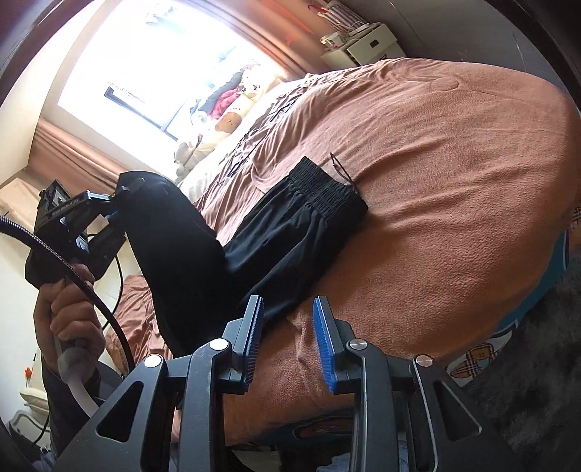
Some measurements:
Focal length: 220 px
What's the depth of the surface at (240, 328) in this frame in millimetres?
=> 93 mm
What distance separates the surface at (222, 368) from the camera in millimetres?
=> 72 mm
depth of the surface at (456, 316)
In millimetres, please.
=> 145 mm
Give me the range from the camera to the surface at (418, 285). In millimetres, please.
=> 181 mm
